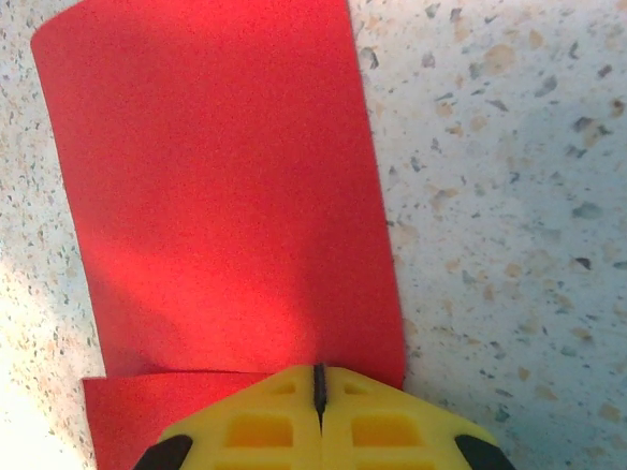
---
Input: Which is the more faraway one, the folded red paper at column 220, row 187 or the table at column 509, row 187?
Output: folded red paper
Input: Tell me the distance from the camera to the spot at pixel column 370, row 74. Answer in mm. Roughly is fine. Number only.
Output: 80
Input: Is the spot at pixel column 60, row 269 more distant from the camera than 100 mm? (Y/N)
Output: Y
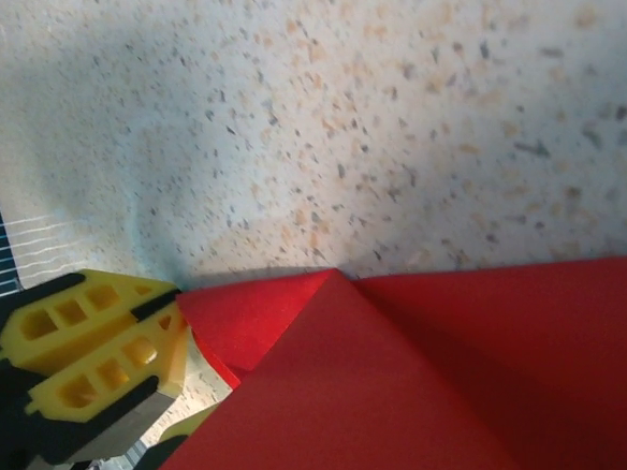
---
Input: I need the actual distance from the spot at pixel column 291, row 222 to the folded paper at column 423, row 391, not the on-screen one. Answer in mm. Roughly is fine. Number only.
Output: 63
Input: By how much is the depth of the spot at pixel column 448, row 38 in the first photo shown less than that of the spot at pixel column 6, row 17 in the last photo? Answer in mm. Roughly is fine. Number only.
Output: 219
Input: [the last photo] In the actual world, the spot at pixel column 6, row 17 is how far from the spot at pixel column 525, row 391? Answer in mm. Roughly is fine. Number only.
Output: 378
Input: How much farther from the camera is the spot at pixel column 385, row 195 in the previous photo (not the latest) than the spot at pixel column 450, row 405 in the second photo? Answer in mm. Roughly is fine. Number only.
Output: 22
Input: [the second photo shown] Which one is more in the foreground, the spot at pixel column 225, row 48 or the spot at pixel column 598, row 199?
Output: spot at pixel column 598, row 199
